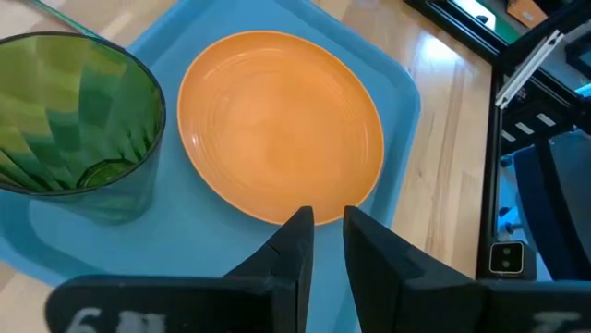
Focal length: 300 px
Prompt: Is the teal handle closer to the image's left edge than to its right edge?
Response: yes

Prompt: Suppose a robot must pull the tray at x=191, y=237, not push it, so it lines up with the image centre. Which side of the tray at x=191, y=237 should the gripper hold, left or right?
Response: right

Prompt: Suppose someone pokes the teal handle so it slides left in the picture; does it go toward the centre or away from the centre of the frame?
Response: away from the centre

